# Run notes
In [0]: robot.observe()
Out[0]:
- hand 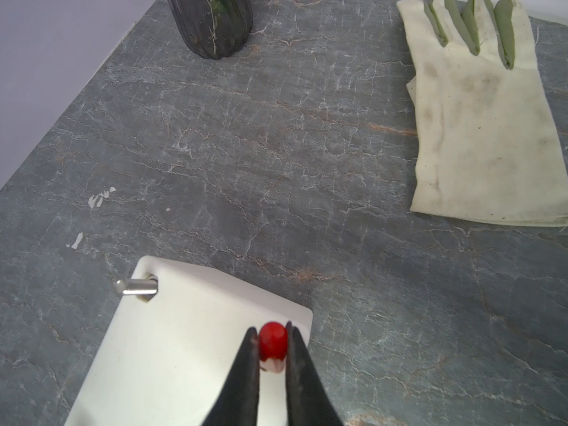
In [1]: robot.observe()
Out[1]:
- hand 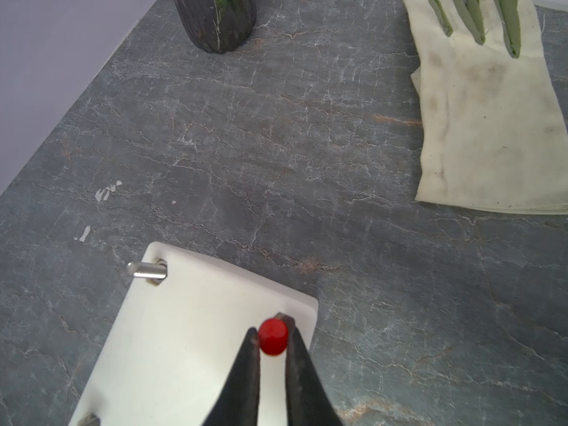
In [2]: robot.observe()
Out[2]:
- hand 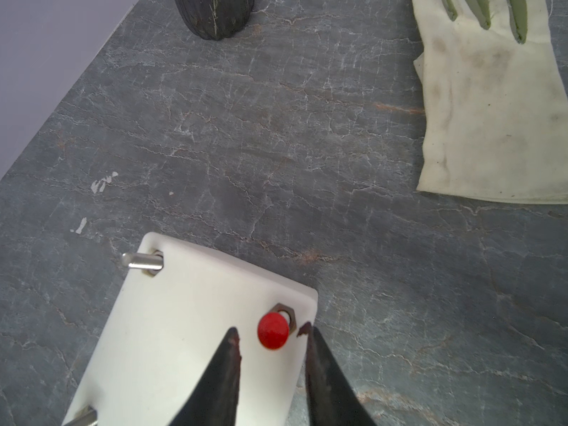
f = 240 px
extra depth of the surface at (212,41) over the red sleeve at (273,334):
0.215 meters
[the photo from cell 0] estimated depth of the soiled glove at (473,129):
0.237 meters
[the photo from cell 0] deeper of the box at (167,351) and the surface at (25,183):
the surface at (25,183)
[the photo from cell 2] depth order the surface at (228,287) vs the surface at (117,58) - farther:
the surface at (117,58)
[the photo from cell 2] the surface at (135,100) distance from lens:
0.309 meters
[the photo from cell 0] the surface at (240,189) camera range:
0.265 meters
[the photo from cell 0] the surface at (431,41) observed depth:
0.253 meters
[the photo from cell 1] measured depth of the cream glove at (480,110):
0.239 meters
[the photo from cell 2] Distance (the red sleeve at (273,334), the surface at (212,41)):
0.353 meters
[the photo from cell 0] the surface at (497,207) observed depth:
0.221 meters
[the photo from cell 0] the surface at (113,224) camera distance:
0.273 meters
